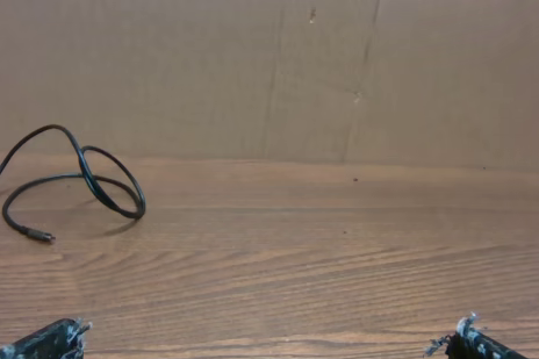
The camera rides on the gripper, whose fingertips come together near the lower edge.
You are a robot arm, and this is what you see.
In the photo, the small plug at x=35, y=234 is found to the left of the gripper.
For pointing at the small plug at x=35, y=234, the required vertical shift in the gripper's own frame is down.
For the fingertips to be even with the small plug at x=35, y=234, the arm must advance 26.5 cm.
